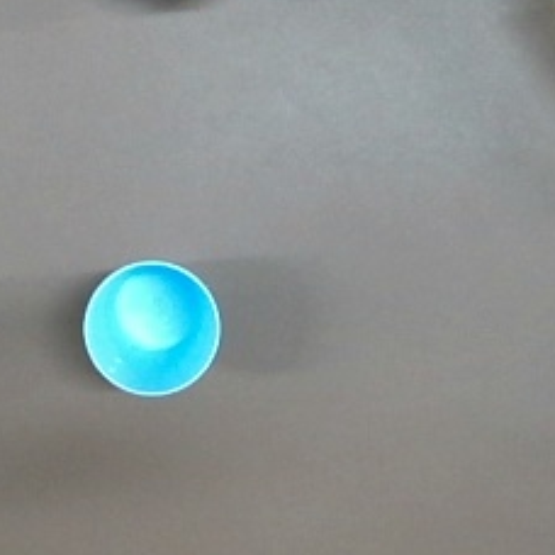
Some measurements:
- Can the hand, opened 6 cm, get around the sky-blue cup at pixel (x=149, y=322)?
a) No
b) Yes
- a
